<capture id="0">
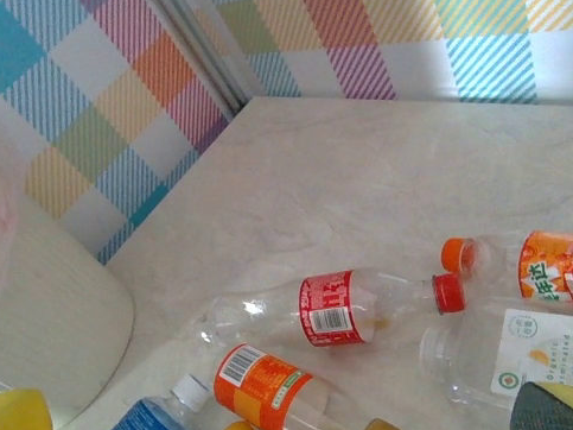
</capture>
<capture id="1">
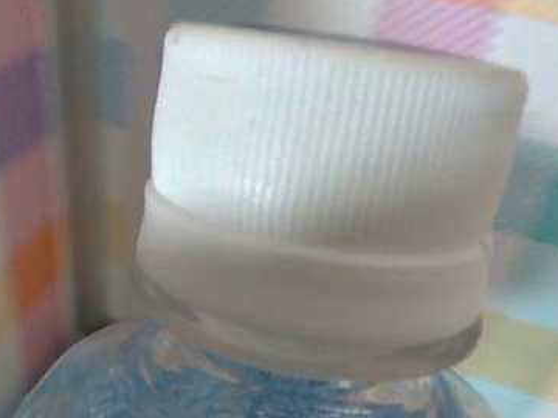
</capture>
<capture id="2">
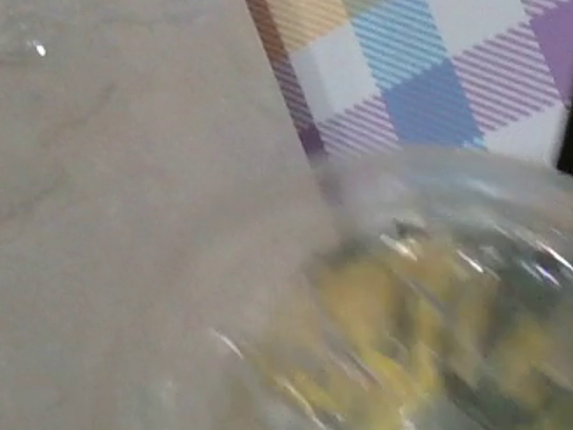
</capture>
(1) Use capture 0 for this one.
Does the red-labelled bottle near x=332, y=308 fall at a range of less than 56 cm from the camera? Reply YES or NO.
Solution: YES
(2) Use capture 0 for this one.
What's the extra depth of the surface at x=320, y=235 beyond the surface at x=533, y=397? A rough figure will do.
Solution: 44 cm
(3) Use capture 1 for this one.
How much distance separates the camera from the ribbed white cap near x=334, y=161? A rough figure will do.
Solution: 6 cm
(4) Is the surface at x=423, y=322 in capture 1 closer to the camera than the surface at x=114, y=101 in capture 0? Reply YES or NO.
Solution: YES
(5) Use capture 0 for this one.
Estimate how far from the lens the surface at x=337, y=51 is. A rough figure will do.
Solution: 63 cm
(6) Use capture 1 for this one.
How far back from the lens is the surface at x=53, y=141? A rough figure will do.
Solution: 58 cm
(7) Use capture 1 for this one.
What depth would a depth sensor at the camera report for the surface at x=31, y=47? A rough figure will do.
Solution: 52 cm
